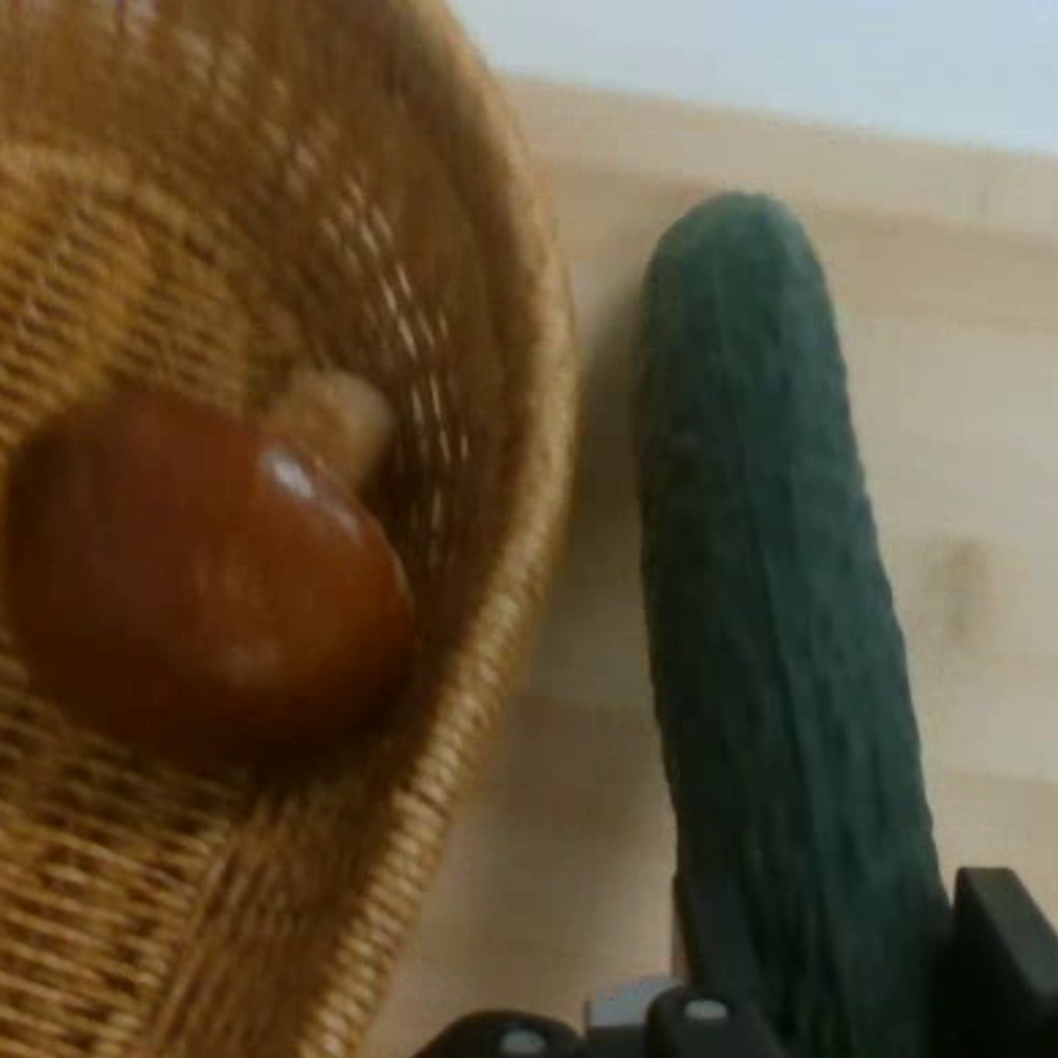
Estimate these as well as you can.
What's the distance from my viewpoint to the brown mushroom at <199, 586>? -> 25.9 cm.
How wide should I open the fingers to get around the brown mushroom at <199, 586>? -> 6.6 cm.
